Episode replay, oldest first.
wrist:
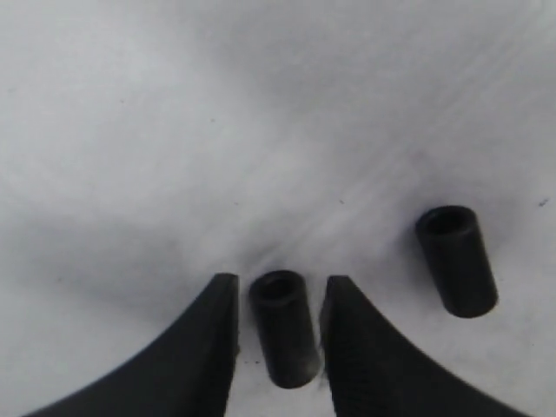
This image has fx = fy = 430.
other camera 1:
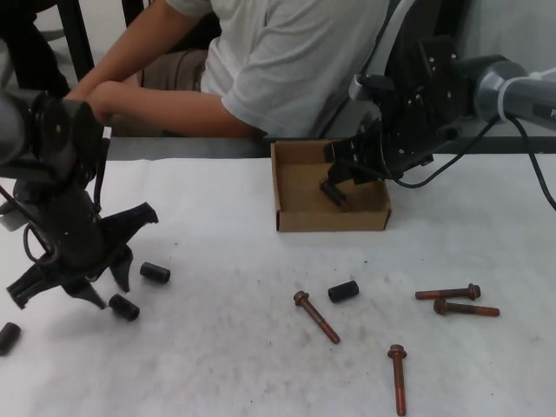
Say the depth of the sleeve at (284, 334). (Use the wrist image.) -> 0.134 m
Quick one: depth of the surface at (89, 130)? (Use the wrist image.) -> 0.119 m
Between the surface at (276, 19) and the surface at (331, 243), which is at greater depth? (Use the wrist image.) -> the surface at (331, 243)
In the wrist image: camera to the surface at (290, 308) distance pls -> 0.131 m
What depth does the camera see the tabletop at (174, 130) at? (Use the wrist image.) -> 0.122 m
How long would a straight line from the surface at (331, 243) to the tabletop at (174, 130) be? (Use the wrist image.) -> 0.062 m
